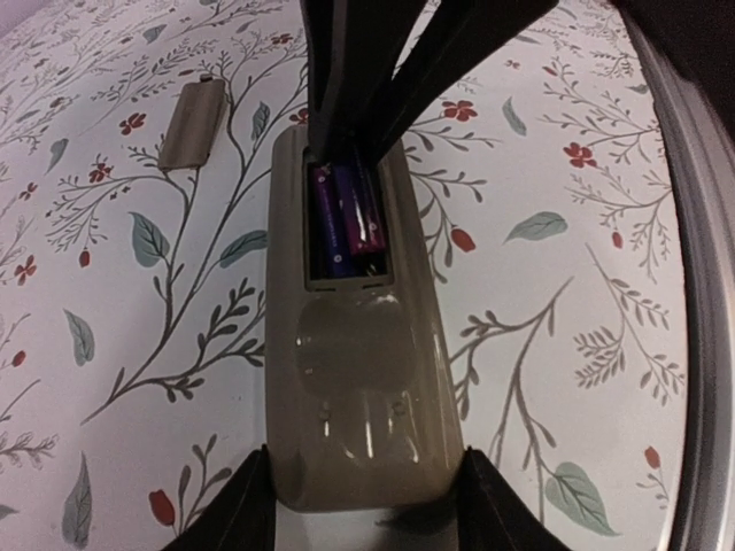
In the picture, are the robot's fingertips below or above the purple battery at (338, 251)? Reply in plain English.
In the picture, the robot's fingertips are below the purple battery at (338, 251).
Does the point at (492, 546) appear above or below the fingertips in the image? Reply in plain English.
The point at (492, 546) appears below the fingertips in the image.
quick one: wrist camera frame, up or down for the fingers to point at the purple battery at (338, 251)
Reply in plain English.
Go up to aim at the purple battery at (338, 251).
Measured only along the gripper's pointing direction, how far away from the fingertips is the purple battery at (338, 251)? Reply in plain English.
I'd say 3.7 centimeters.
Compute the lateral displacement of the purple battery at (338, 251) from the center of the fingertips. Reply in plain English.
0.8 centimeters left.
